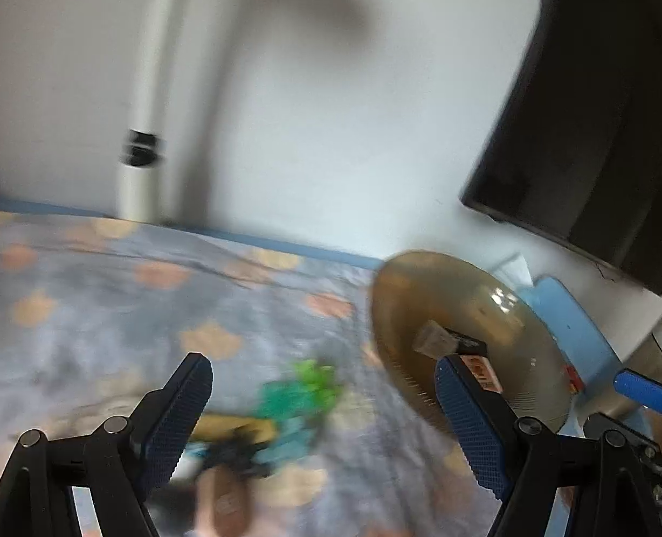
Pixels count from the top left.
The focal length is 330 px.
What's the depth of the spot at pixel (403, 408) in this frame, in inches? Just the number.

12

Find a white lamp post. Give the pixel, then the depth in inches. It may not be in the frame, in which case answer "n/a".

(143, 167), 11 inches

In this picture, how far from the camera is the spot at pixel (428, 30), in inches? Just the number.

12

